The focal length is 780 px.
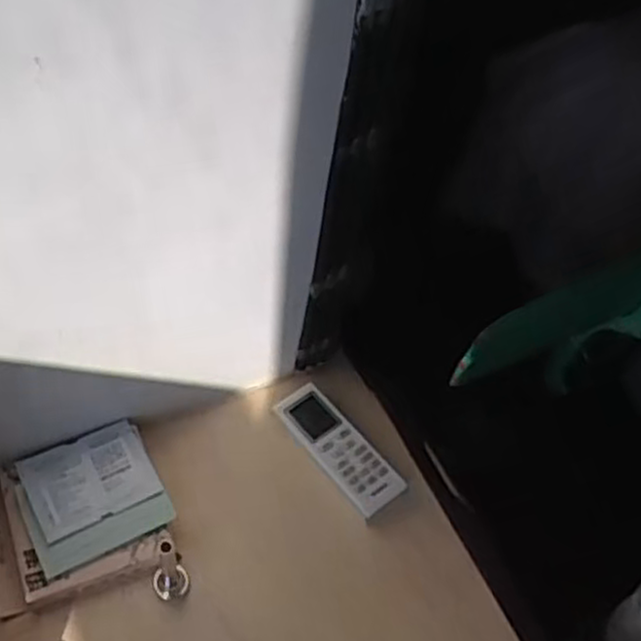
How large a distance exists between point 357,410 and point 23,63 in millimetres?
425

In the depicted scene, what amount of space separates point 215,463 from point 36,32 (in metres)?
0.387

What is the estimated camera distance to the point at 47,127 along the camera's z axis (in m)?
0.378

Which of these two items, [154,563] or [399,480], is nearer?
[154,563]

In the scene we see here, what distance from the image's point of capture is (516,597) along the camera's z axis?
41.77 inches

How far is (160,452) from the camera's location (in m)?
0.631

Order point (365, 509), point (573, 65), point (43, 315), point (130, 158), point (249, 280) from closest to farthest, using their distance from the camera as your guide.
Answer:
1. point (130, 158)
2. point (43, 315)
3. point (249, 280)
4. point (365, 509)
5. point (573, 65)

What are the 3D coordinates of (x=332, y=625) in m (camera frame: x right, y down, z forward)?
(0.008, 0.227, 0.580)

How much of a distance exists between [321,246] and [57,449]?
264mm

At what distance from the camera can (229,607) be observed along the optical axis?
1.872 ft

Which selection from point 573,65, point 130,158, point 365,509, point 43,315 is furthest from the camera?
point 573,65

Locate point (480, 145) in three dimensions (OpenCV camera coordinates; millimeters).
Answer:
(214, -238, 1092)

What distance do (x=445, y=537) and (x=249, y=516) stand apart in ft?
0.503

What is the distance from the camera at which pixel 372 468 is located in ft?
2.081

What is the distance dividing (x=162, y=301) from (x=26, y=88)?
0.194 metres

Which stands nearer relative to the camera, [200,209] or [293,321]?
[200,209]

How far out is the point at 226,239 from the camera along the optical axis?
0.511m

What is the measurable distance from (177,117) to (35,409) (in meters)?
0.283

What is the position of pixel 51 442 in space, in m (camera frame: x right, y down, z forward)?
(-0.216, 0.097, 0.606)

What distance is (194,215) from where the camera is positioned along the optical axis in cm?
47.7

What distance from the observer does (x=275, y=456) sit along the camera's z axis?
25.17 inches

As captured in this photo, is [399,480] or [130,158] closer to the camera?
[130,158]

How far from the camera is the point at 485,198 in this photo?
1142 millimetres
